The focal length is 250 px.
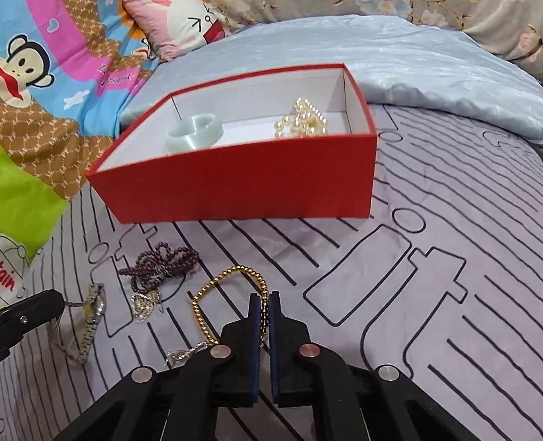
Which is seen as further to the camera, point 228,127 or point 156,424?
point 228,127

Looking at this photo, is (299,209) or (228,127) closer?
(299,209)

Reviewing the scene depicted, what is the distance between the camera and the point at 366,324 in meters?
0.12

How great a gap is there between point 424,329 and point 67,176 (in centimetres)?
54.3

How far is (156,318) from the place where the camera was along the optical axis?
149 mm

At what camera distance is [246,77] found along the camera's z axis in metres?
0.27

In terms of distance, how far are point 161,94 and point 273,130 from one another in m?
0.27

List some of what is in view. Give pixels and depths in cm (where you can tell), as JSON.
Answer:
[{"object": "pale green bangle", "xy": [192, 132]}, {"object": "gold bead bracelet", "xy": [223, 287]}, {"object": "bright cartoon quilt", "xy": [19, 99]}, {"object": "open red box", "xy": [239, 185], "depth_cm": 16.4}, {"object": "pink pillow", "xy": [182, 26]}, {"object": "dark purple bead strand", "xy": [162, 265]}]

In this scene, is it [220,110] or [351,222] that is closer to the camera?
[351,222]

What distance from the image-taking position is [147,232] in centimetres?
20.5

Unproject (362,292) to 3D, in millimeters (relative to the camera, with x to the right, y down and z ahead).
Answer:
(54, 41, 137)

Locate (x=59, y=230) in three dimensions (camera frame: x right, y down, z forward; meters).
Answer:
(-0.274, 0.007, 0.243)

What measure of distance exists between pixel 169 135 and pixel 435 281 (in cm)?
31.6

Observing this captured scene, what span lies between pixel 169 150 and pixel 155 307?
214 mm

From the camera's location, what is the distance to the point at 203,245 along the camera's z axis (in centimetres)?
18.3

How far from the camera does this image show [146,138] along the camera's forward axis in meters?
0.26

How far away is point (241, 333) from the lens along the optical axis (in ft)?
0.29

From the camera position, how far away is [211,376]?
62mm
